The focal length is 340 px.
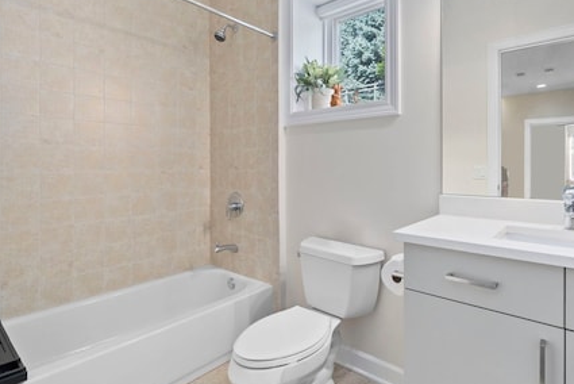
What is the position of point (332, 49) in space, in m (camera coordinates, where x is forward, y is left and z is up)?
(2.14, -0.31, 0.94)

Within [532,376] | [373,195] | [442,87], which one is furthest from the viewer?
[373,195]

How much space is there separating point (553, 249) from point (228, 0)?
2.43 meters

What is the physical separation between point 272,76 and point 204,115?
72 cm

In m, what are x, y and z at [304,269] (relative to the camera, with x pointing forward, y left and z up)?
(1.80, -0.11, -0.39)

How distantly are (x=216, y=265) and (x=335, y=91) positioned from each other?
1.54m

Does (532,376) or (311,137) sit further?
(311,137)

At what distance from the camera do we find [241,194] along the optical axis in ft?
7.83

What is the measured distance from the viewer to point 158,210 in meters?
2.41

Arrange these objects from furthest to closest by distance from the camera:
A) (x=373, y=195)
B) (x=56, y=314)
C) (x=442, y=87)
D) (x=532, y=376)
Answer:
(x=56, y=314) → (x=373, y=195) → (x=442, y=87) → (x=532, y=376)

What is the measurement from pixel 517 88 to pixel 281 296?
1.72 m

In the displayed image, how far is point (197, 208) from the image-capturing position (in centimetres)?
261

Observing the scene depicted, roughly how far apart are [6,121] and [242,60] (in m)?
1.27

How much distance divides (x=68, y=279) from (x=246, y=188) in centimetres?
107

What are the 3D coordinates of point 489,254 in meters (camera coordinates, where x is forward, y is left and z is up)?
(0.90, -0.57, -0.18)

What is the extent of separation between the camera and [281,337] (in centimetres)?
146

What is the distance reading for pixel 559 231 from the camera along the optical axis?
1.05 meters

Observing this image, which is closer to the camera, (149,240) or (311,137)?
(311,137)

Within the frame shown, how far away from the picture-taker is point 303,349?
1.38 metres

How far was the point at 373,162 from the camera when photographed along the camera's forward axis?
167 cm

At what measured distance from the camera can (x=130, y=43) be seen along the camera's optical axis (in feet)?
7.21

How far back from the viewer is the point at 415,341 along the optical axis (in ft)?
3.64

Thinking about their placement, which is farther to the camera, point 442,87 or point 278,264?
point 278,264
